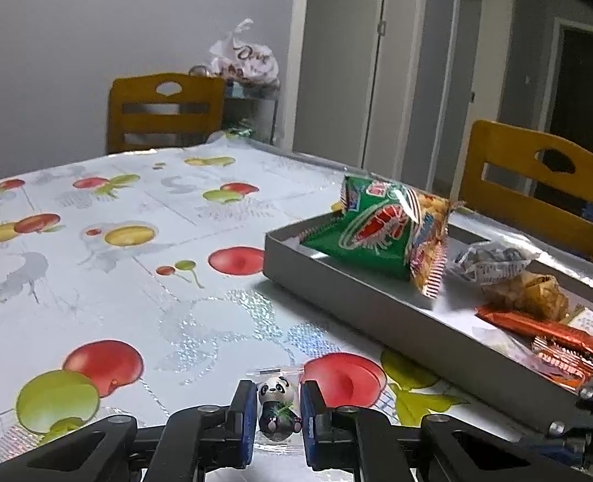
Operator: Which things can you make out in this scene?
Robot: There is a covered table, a grey tray of snack packets, a small panda packet between black gripper fingers, two wooden chairs and a plastic bag in the background.
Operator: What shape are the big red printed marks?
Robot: Round to oval
Operator: Are the camera and the silver packet @ (x=491, y=259) separated by more than 50 centimeters? True or false?
Robot: False.
Operator: How distant is the grey tray @ (x=380, y=312) from the green shrimp-chip bag @ (x=380, y=228)? A rough figure will do.
Robot: About 9 centimeters, straight-line.
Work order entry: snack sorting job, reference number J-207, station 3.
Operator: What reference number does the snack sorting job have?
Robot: The snack sorting job has reference number J-207.
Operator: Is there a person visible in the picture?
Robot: No, nobody is visible in the picture.
